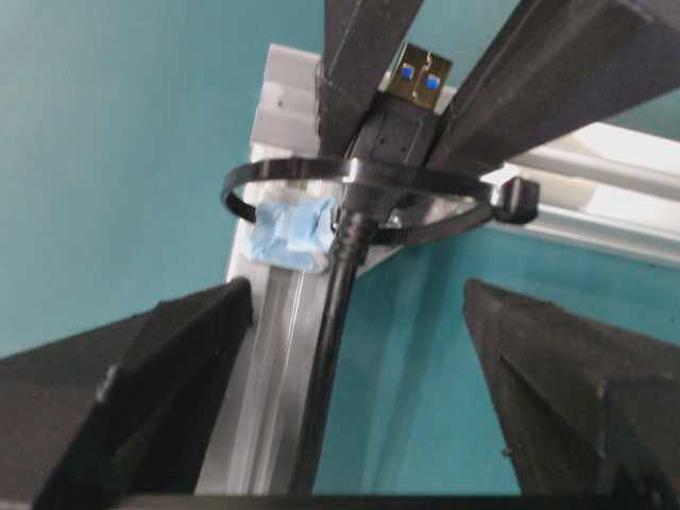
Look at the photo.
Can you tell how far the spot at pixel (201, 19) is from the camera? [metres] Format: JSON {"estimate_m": 0.202}
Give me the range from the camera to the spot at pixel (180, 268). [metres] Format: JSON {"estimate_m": 0.191}
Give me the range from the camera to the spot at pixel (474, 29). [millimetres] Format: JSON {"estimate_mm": 214}
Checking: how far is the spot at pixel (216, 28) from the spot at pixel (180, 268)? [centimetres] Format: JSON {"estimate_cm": 7.2}
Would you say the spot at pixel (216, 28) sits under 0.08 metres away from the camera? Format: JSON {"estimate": false}
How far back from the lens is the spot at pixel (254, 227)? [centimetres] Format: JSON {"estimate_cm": 16.7}
